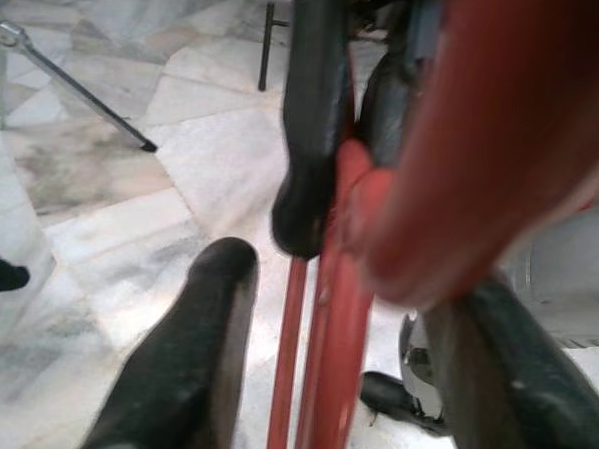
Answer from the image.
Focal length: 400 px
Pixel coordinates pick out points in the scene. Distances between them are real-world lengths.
<question>What is the direct line distance between pixel (482, 25) and pixel (134, 234)? Roughly is fine.</question>
<answer>933 mm</answer>
<question>What is the direct line distance between pixel (55, 289) and pixel (527, 331)? Roughly is fine.</question>
<answer>952 mm</answer>
<question>What is the direct line distance between pixel (5, 223) and pixel (4, 295)? Roughly is fine.</question>
<answer>185 mm</answer>
